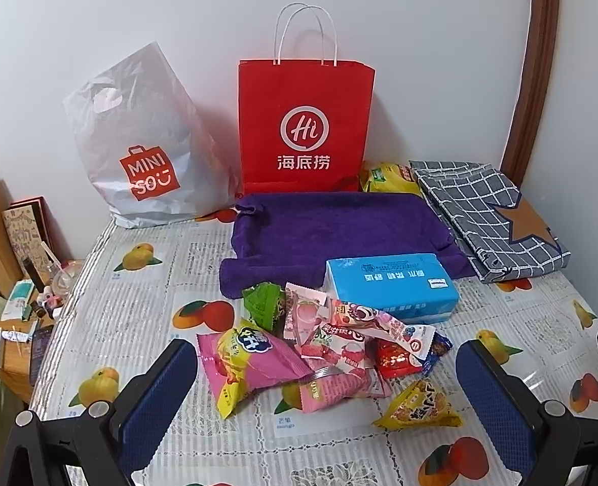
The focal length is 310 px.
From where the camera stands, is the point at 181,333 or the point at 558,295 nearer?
the point at 181,333

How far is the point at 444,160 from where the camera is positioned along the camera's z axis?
0.705m

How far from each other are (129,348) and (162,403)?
12.37 inches

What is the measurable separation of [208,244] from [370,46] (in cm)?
49.8

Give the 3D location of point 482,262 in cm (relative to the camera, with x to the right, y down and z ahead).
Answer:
(29.7, 3.0, 44.5)

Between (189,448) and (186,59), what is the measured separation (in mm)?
630

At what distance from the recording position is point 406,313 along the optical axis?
0.346 meters

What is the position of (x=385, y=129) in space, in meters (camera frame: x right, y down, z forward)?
(0.191, -0.256, 0.650)

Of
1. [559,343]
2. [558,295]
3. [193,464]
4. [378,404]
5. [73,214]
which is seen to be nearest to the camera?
[193,464]

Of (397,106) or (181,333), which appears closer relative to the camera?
(181,333)

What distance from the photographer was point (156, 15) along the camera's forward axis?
442 millimetres

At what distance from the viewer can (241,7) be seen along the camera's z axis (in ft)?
1.520

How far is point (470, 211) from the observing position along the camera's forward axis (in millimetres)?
558

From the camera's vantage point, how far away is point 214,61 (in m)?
0.523

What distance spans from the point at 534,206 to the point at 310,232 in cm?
62.1

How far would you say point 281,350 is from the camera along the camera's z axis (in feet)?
0.955

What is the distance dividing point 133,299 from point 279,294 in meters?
0.225

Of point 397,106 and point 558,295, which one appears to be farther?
point 397,106

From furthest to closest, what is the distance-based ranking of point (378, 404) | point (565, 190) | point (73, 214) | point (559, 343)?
point (73, 214) → point (565, 190) → point (559, 343) → point (378, 404)

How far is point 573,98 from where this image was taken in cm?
45.4

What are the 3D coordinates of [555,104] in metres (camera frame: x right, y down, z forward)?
(0.620, -0.355, 0.517)

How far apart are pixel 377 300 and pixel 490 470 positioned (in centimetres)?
23.4

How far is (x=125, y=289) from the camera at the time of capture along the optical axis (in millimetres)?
410
